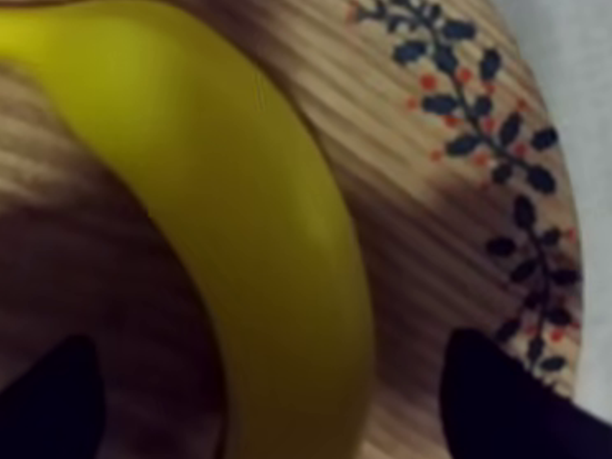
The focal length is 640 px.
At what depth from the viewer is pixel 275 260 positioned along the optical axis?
114mm

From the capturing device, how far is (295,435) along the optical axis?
124 mm

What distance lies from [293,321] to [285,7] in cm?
6.2

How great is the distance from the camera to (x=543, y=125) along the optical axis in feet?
0.452

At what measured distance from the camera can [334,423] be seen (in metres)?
0.125

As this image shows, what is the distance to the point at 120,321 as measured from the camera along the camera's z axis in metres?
0.141

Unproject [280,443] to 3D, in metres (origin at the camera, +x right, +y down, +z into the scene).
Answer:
(-0.005, 0.043, 0.124)

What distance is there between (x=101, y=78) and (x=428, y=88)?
0.068 meters

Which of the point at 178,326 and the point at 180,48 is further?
the point at 178,326

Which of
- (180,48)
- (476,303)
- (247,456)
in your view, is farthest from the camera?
(476,303)

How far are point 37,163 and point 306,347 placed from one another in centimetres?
6.9

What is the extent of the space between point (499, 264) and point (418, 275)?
0.79 inches

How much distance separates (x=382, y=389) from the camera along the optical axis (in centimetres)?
15.4

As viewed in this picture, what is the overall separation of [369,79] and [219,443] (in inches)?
3.71

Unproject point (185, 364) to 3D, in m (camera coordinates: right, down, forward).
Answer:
(-0.028, 0.032, 0.146)

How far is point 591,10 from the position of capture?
142 mm

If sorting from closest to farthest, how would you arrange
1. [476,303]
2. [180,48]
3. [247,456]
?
[180,48]
[247,456]
[476,303]

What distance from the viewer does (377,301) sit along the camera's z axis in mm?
147

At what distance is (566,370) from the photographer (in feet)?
0.516

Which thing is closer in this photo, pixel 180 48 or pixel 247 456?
pixel 180 48

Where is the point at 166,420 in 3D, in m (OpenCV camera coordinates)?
(-0.034, 0.047, 0.149)

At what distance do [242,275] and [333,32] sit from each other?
0.053 meters
